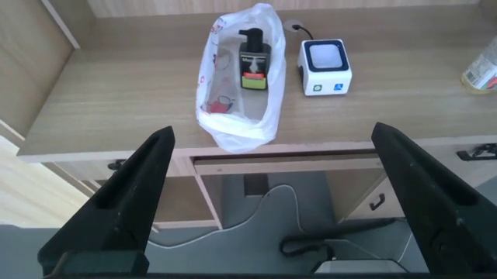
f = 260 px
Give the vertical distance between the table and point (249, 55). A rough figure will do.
9cm.
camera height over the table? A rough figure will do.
42cm.
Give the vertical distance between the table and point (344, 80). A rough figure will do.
4cm.
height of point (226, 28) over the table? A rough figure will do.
8cm.
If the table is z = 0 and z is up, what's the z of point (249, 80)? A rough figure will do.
3cm.
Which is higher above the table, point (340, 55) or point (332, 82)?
Point (340, 55).
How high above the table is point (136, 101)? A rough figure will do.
0cm.
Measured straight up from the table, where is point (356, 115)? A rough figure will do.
0cm.
